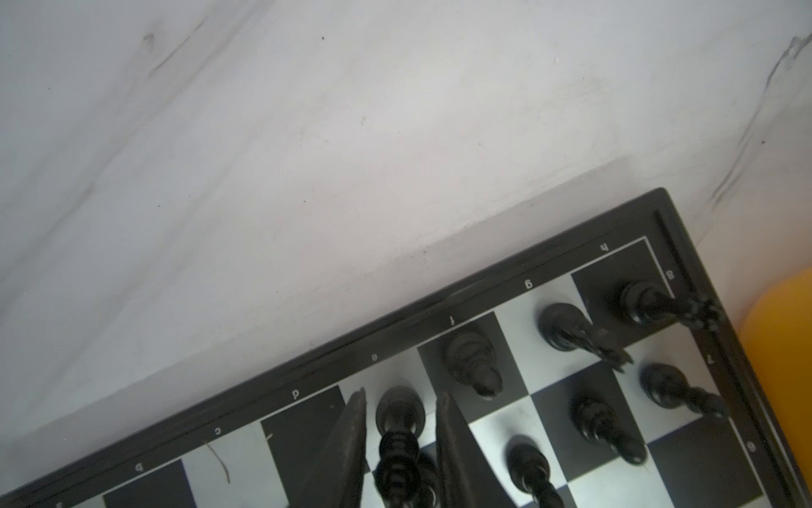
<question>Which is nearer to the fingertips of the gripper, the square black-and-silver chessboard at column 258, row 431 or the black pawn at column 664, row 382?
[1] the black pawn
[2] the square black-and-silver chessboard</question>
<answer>2</answer>
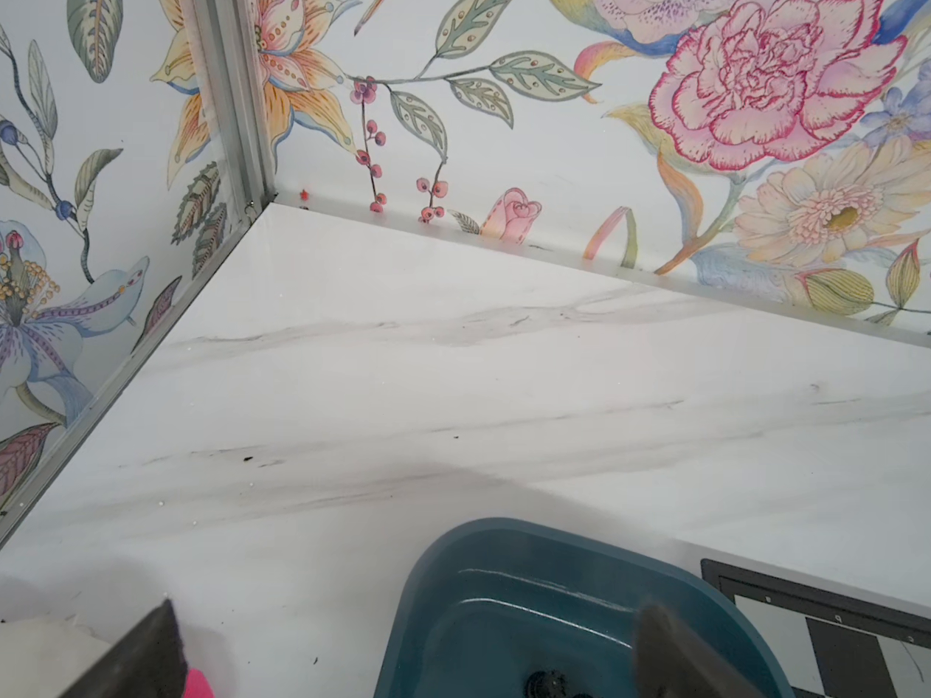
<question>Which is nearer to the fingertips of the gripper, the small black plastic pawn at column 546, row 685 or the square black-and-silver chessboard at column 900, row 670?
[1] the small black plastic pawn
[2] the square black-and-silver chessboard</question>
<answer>1</answer>
